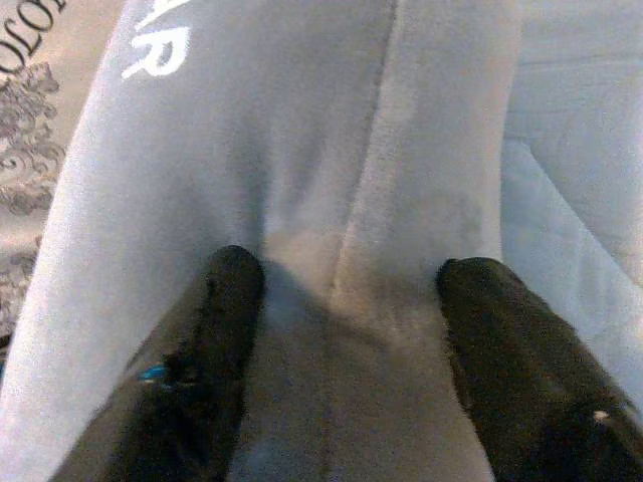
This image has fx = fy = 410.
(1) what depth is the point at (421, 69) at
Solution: 9.3 cm
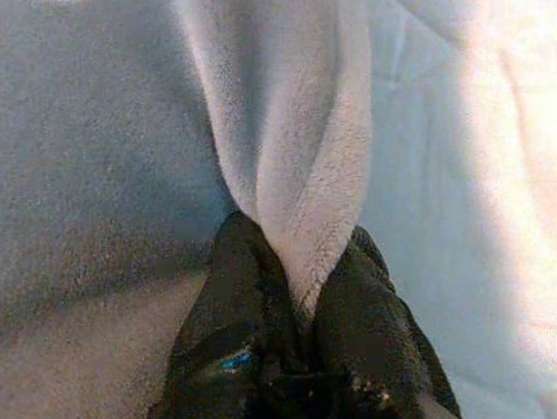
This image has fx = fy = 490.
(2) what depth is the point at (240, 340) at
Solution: 6.4 cm
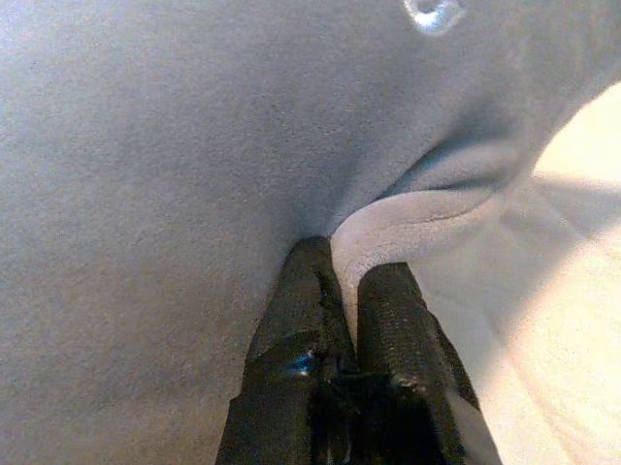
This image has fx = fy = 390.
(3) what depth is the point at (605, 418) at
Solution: 19.0 cm
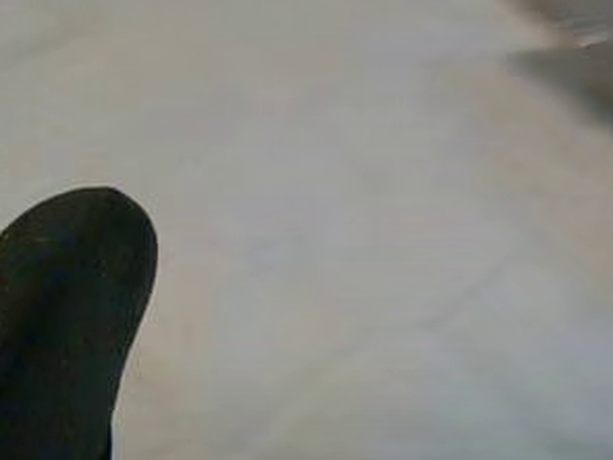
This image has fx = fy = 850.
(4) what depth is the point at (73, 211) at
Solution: 9.3 cm
